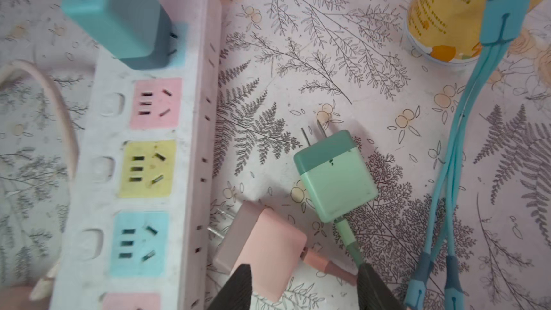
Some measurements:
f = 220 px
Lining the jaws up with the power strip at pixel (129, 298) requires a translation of 9.7 cm to the left and 3.5 cm down.
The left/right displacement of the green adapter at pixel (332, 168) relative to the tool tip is 1.9 cm to the right.
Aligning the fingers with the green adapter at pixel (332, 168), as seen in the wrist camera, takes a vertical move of 2.0 cm up.
